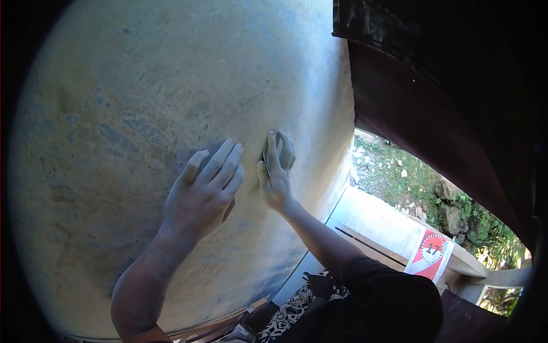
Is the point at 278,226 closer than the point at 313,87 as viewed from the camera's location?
No

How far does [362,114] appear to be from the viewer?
699mm

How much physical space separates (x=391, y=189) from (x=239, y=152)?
7.176 feet

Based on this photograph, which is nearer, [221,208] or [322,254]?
[221,208]

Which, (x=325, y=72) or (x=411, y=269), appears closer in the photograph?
(x=325, y=72)

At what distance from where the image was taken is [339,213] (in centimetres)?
139.1

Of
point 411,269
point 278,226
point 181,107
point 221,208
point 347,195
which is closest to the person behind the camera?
point 181,107

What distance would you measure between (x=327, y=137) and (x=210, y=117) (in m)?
0.459

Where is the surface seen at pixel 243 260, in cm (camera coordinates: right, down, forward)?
(-10.9, 26.6, 50.8)

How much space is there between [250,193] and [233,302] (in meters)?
0.604

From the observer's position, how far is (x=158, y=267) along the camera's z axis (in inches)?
6.93

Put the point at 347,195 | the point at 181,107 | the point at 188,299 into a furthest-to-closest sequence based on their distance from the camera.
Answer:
the point at 347,195 → the point at 188,299 → the point at 181,107

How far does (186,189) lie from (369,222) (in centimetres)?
140.0

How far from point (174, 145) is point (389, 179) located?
7.773 ft

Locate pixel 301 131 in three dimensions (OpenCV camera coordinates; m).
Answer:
(0.061, -0.116, 0.439)

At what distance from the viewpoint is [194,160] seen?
20.4 cm

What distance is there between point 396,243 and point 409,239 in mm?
120

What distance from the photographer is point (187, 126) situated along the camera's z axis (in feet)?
0.656

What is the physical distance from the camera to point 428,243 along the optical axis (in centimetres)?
94.3

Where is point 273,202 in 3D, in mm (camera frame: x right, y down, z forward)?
(-9, 54, 370)

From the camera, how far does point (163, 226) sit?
201 mm

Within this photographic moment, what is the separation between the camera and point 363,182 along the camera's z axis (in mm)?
2021

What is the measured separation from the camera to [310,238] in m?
0.383
